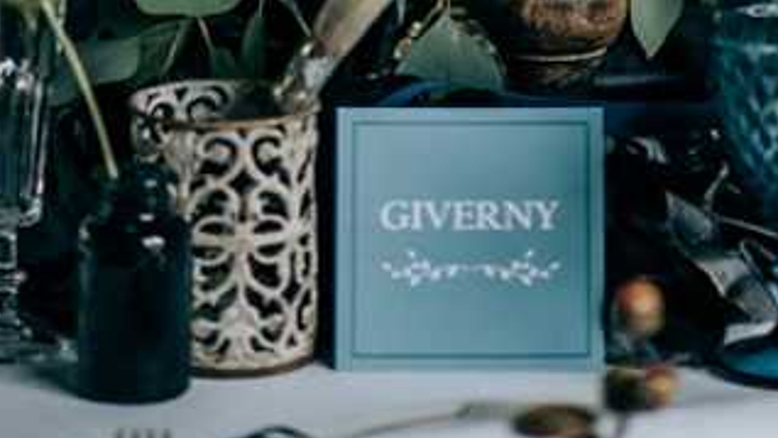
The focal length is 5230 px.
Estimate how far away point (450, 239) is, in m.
2.324
